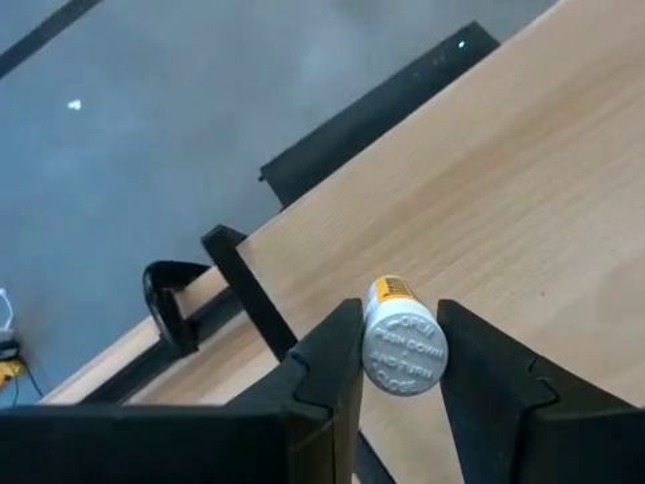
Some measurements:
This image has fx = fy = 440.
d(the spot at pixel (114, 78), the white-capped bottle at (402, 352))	157 cm
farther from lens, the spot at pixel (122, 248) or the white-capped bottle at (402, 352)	the spot at pixel (122, 248)
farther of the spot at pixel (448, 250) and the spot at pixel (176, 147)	the spot at pixel (176, 147)
